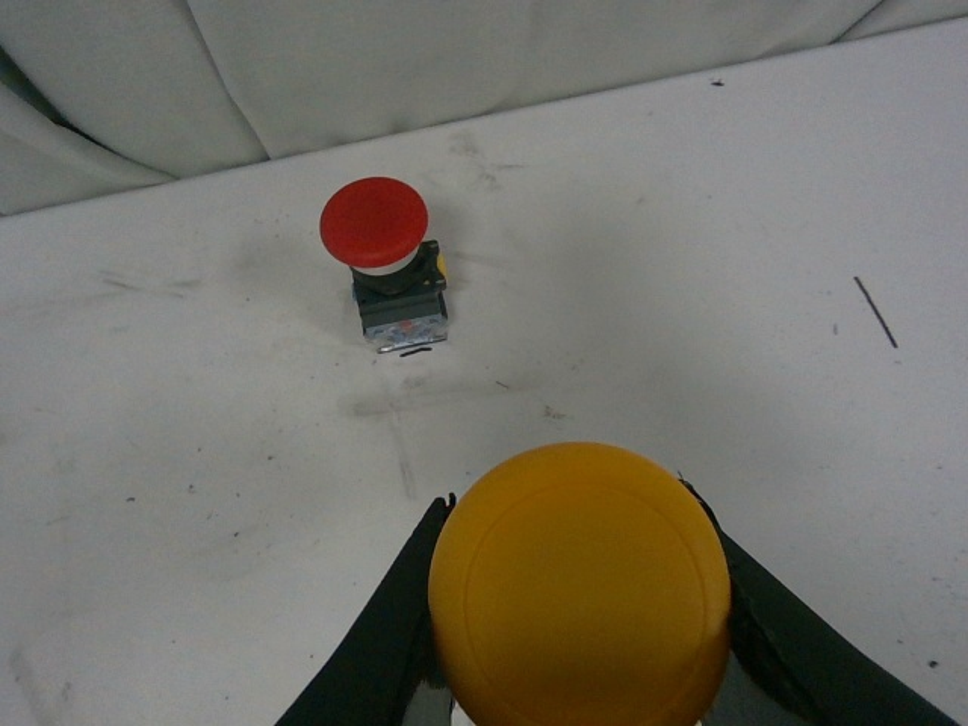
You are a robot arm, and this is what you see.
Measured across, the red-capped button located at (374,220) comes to 3.8 centimeters.
